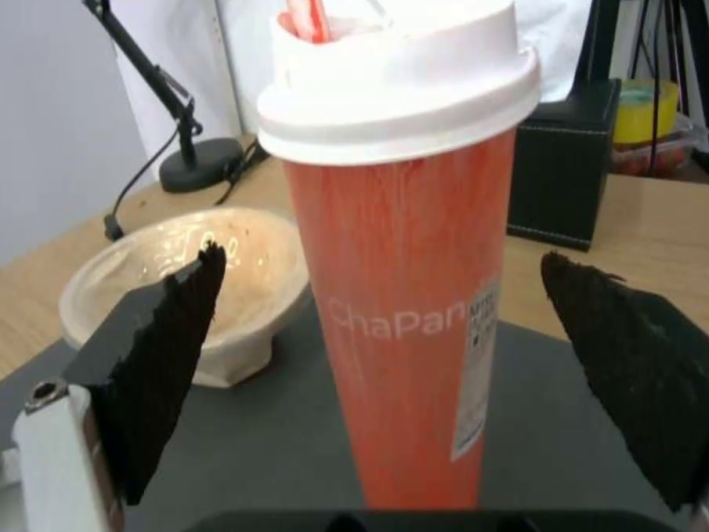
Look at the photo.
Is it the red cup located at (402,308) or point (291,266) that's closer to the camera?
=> The red cup located at (402,308), by the look of it.
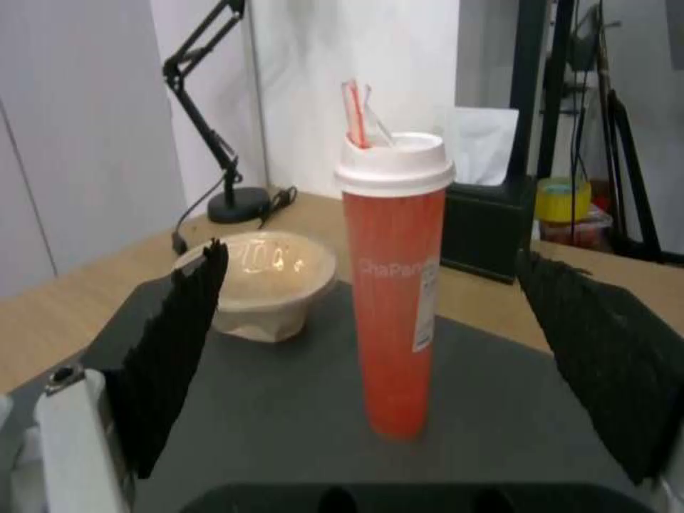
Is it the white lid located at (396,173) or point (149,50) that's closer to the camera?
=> The white lid located at (396,173), by the look of it.
